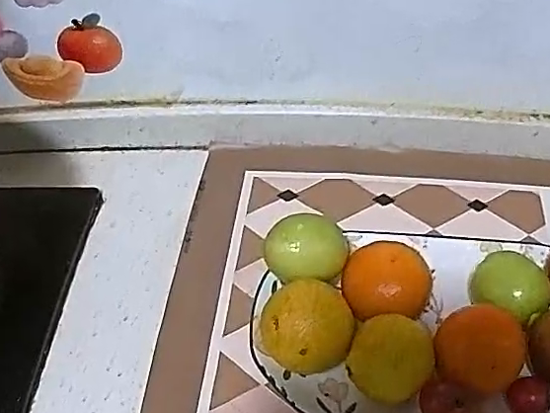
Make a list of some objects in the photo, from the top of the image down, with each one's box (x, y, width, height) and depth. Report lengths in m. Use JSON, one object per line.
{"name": "small red fruit", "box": [56, 14, 67, 60], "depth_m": 0.493}
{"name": "green apple", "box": [264, 212, 86, 71], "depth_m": 0.404}
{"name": "orange fruit", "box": [341, 241, 91, 80], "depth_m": 0.404}
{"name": "yellow fruit", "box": [258, 279, 98, 95], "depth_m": 0.373}
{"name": "orange fruit", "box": [433, 303, 93, 91], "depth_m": 0.363}
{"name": "yellow fruit", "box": [347, 313, 87, 91], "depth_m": 0.362}

